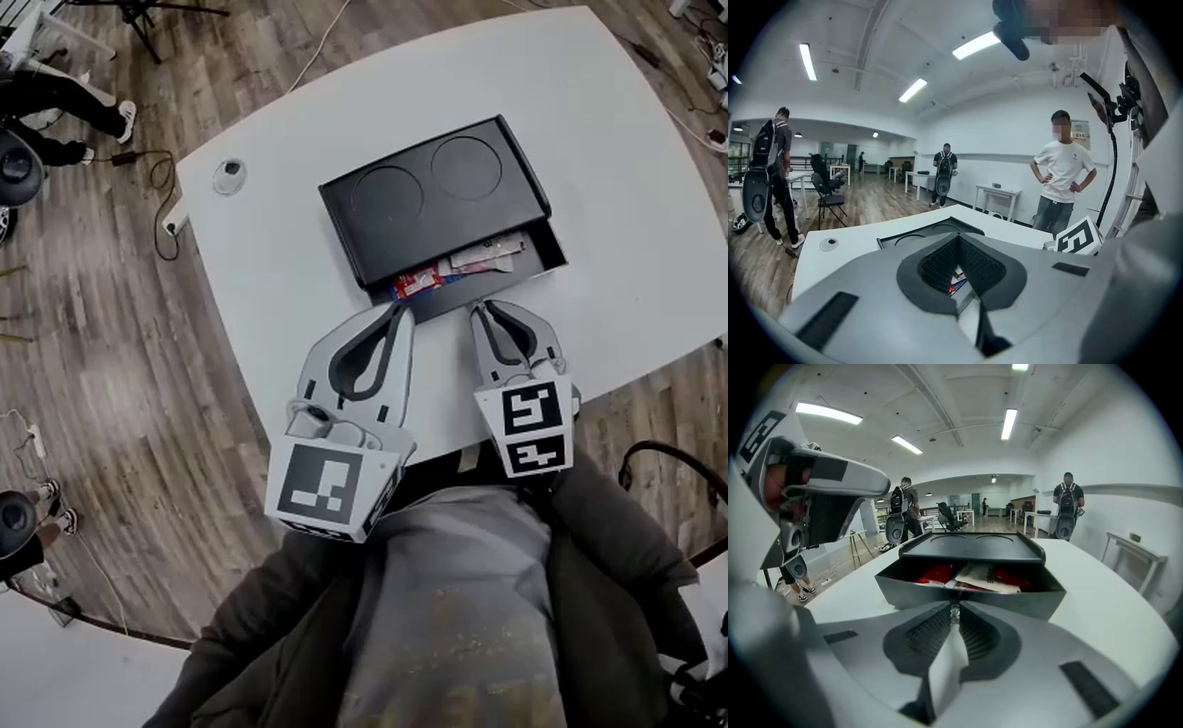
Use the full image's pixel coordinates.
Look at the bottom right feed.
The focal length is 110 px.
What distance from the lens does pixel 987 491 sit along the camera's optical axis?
533.4 centimetres

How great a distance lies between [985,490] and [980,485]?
38.9 cm

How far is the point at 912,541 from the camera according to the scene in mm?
216

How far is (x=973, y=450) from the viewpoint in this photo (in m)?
3.17

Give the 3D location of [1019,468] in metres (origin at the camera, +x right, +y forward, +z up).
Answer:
(2.253, 3.012, 2.886)

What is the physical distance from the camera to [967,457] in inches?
131.62

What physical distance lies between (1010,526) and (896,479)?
566.7 centimetres

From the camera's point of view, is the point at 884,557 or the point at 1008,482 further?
the point at 1008,482

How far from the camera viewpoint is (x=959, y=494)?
18.694 feet

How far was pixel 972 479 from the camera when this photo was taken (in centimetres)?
520.6

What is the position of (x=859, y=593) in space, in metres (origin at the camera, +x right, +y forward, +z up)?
(-0.214, 0.180, -0.100)

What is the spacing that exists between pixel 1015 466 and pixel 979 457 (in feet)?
4.38

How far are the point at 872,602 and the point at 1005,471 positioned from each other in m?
4.62

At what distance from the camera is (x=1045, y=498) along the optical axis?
9.494ft

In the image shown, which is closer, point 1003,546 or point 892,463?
point 1003,546

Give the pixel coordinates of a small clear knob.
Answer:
(953, 612)

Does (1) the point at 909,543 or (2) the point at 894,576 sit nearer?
(2) the point at 894,576

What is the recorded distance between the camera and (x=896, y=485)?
170.80 inches
